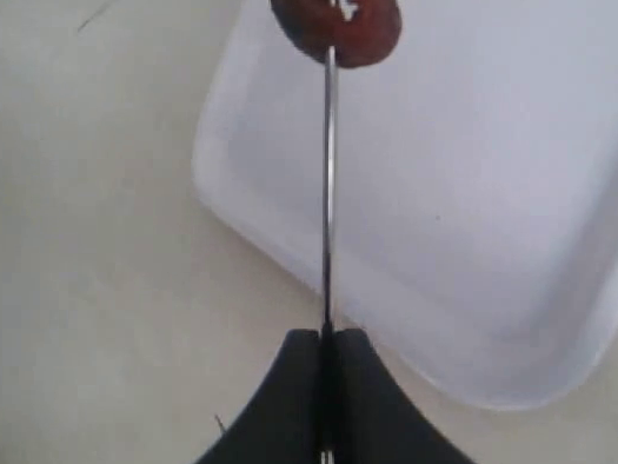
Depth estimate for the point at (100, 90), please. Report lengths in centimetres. 36.0cm.
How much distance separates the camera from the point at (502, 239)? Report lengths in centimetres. 16.0cm.
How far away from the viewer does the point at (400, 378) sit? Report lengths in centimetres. 17.7cm.
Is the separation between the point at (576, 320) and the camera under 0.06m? No.
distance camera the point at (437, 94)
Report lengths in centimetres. 18.0cm.
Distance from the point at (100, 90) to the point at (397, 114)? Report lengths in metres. 0.237m.
